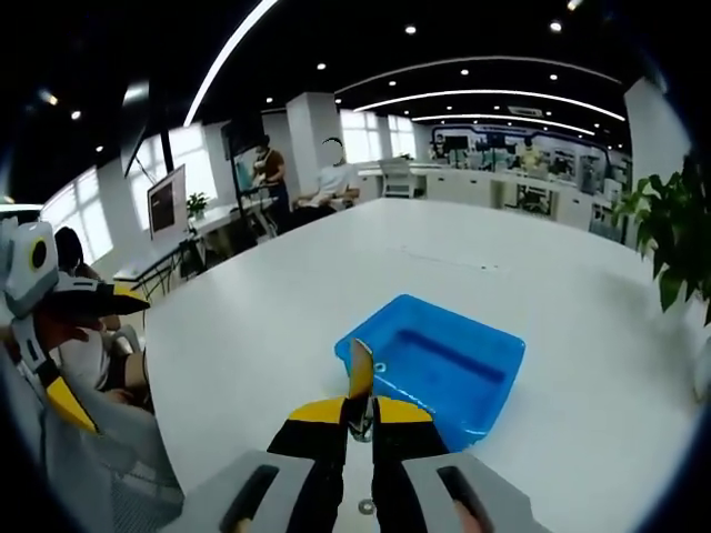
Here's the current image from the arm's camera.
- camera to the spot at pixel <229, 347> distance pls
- 13 inches from the camera.
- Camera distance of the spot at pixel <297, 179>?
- Close to 157 inches.
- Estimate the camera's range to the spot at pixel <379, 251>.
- That's 22 inches.
